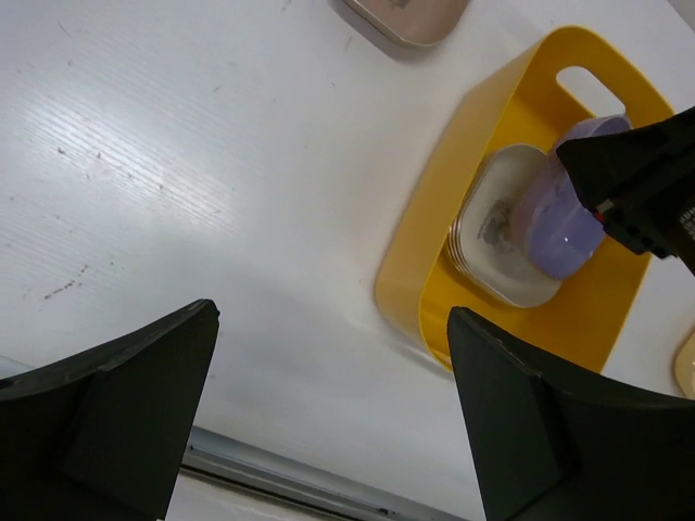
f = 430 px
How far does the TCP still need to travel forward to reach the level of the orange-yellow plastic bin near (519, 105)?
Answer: Roughly 0.345 meters
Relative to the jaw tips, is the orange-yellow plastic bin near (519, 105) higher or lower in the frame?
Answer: Higher
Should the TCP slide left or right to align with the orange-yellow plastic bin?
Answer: Right
